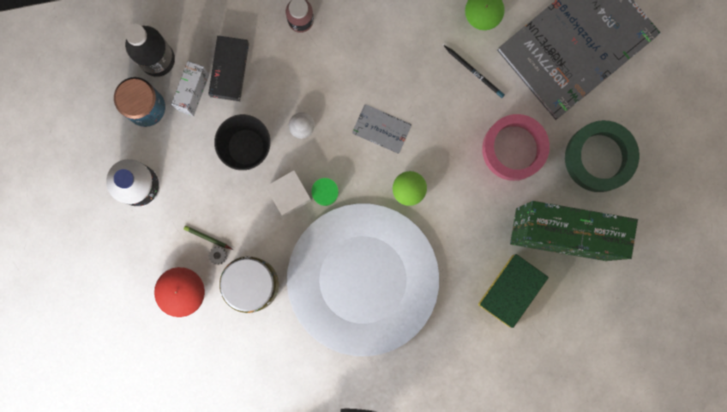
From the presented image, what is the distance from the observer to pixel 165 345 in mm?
2249

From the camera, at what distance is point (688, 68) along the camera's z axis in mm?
2281

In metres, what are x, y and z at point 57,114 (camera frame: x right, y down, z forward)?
(-0.506, -0.151, 2.269)

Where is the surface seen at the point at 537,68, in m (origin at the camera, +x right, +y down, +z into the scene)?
(0.287, -0.226, 2.254)

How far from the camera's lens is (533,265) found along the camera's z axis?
7.418ft

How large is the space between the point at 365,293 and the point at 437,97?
347 mm

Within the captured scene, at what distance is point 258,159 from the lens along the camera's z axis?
7.415 ft

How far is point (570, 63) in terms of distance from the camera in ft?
7.398

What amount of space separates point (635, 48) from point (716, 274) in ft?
1.296

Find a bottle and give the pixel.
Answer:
(133, 183)

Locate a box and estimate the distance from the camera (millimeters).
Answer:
(573, 231), 2051 millimeters

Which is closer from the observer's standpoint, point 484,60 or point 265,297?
point 265,297

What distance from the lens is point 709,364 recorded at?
225.4 cm

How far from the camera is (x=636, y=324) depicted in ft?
7.405

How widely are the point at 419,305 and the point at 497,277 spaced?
5.32 inches

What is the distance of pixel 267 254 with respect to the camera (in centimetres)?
225.9

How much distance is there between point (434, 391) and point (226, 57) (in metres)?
0.645
